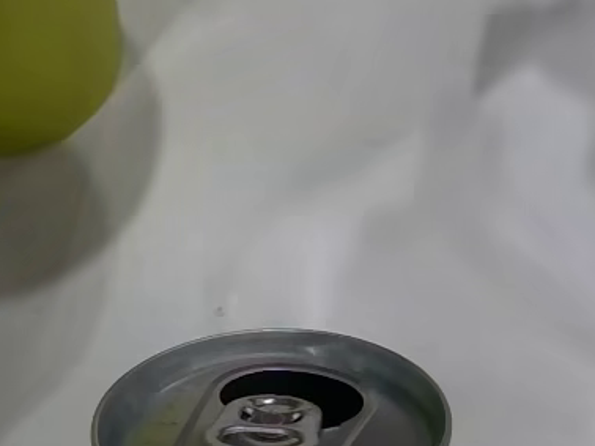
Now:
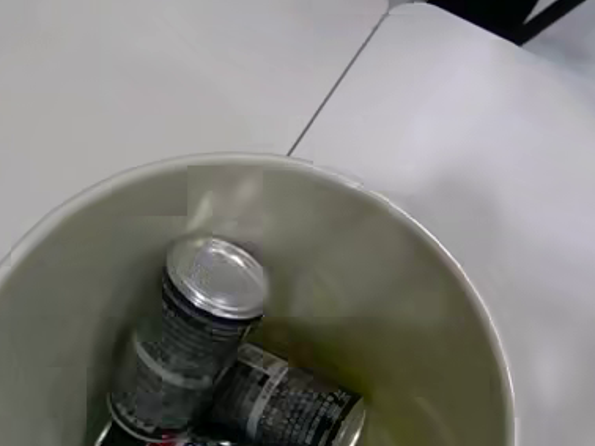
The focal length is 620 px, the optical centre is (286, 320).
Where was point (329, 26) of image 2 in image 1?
out of view
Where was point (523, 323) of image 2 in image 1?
out of view
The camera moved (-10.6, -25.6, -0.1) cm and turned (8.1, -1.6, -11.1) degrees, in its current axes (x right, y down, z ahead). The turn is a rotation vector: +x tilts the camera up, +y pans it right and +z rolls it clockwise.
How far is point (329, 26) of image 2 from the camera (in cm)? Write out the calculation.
Same point in image 1: out of view, so can't triangulate
Depth by eye: about 60.1 cm
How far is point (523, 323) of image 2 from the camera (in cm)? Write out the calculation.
Same point in image 1: out of view, so can't triangulate
Depth by eye: about 50.1 cm
